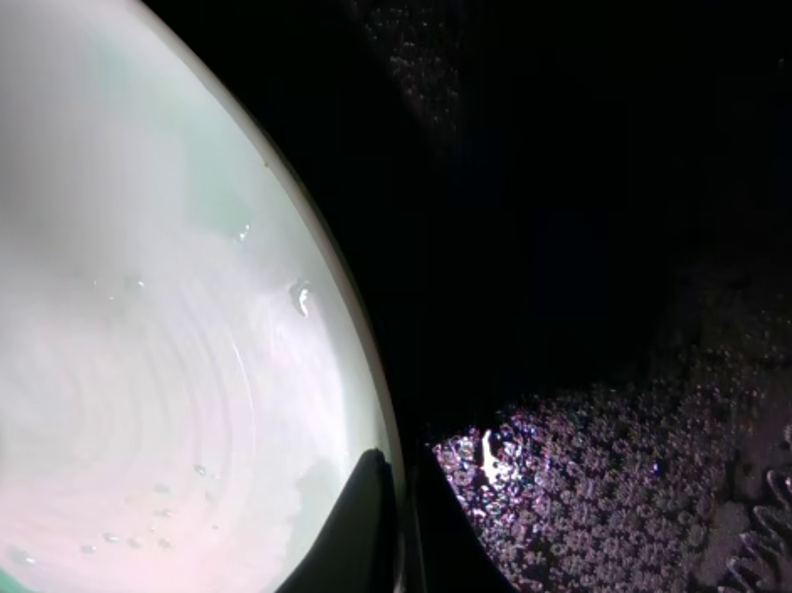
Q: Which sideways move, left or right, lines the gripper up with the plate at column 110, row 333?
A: Left.
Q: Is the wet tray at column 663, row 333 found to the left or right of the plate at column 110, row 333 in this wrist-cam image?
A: Right.
